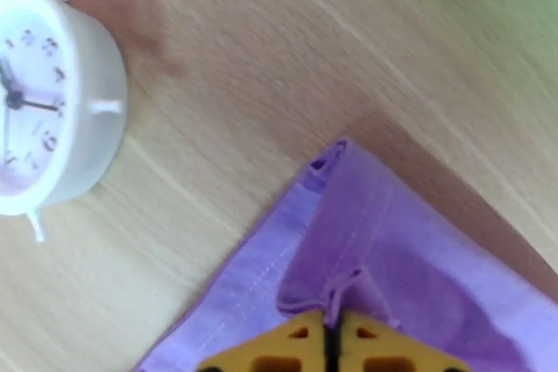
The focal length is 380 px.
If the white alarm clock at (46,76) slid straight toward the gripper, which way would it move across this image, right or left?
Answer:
Right
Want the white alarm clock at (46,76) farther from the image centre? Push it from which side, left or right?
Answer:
Right
